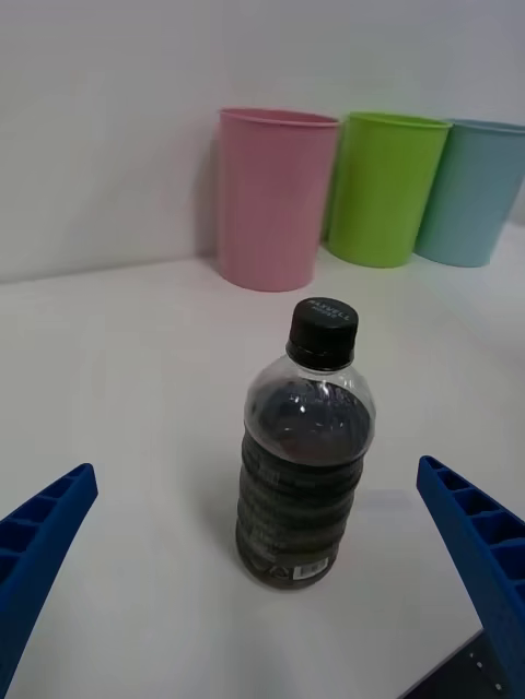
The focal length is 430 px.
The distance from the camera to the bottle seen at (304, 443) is 8.0 in.
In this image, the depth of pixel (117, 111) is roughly 21.8 in.
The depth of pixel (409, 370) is 18.7 in.
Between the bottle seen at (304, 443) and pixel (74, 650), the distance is 6.8 in.
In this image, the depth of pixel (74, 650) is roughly 9.1 in.
